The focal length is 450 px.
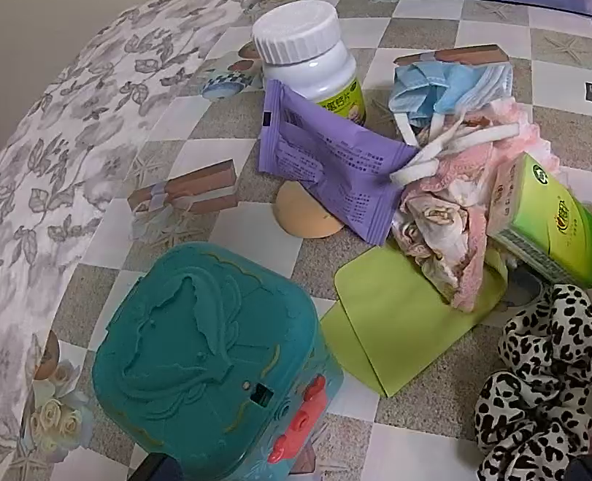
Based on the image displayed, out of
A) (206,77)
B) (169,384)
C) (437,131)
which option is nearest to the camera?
(169,384)

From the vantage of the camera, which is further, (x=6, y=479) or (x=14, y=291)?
(x=14, y=291)

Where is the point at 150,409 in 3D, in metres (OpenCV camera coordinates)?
(-0.054, 0.057, 0.147)

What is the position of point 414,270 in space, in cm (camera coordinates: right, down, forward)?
(6.5, 1.6, 24.1)

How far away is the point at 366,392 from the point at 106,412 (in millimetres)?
126

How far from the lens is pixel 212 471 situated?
0.439 feet

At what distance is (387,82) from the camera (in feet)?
1.126

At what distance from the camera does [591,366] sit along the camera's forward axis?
0.480 ft

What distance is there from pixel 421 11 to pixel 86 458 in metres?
0.474

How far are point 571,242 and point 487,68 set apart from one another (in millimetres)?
131

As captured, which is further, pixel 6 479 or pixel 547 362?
pixel 6 479

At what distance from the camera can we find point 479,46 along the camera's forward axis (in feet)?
1.134

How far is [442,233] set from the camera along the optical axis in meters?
0.201

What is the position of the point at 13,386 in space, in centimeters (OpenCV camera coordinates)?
(-22.7, 9.8, 28.8)

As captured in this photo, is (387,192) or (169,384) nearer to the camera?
(169,384)

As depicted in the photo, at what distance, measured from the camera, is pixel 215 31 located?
48.4cm

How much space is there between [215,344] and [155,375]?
0.088ft

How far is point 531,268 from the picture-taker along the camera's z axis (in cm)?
22.1

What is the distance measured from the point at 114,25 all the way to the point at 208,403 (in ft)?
2.274

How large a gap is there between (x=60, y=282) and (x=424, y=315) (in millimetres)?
278

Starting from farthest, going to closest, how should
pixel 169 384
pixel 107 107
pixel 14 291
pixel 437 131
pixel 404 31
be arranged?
pixel 107 107 > pixel 404 31 > pixel 14 291 > pixel 437 131 > pixel 169 384

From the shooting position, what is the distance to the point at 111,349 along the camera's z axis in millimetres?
165

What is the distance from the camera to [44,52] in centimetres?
81.6
